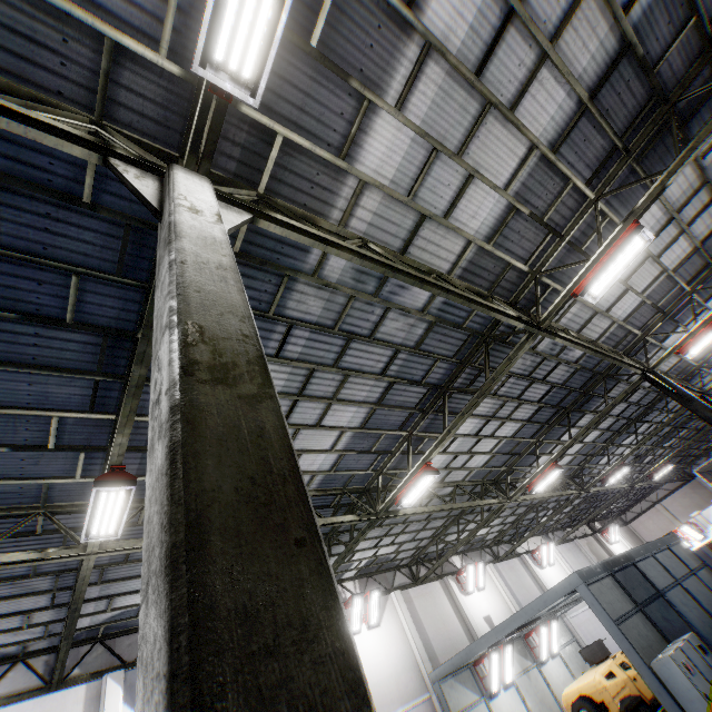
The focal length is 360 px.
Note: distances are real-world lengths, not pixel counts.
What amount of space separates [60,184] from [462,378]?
31.1 feet

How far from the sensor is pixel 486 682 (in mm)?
14789

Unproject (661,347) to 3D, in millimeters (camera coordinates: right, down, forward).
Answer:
(12291, -336, 14328)

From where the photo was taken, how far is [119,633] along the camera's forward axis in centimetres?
1213

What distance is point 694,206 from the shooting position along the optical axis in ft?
30.9

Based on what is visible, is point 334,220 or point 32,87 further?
point 334,220

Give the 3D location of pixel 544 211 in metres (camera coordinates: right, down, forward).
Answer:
(4.03, -3.08, 7.60)

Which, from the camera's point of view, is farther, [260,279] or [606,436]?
[606,436]

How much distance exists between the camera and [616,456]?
2250 cm

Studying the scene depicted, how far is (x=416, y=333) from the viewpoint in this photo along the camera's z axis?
8469 millimetres

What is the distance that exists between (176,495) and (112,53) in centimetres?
515

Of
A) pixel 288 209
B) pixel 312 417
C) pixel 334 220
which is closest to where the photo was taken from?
pixel 288 209

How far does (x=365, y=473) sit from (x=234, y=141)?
991cm

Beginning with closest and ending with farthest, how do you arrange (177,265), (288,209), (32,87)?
(177,265) → (32,87) → (288,209)

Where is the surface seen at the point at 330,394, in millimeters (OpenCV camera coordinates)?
(-611, 937, 8688)

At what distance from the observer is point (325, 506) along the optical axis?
475 inches

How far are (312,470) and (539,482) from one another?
10.1 meters

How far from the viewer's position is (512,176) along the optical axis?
6.75 m

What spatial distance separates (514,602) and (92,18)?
91.5 feet

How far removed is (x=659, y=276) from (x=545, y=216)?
6.15 m

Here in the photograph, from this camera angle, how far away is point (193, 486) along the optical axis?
3.35ft

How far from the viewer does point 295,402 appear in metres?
8.28

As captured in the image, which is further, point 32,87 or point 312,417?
point 312,417
